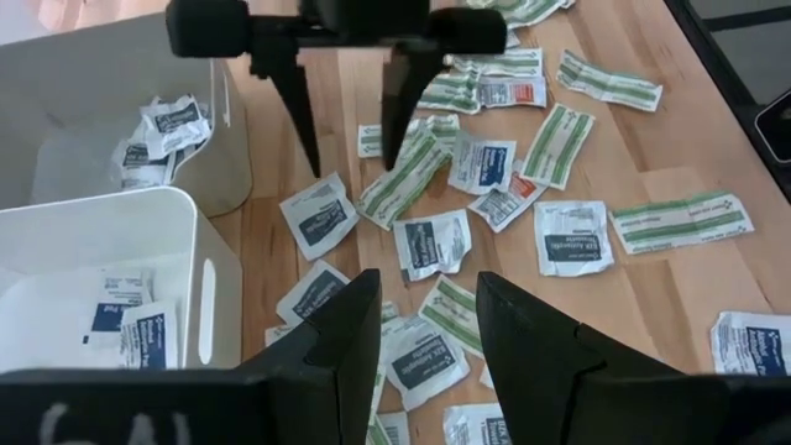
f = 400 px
Input: Does the white bin at (139, 229) show up to the right of the hand in the frame? Yes or no?
Output: No
Input: Horizontally in the image, is the white bin at (139, 229) on the left or the right of the green strip at (690, 228)?
Output: left
Input: Would the fingertips end up beyond the white bin at (139, 229) if the gripper moved forward exactly 18cm? Yes or no?
Output: Yes
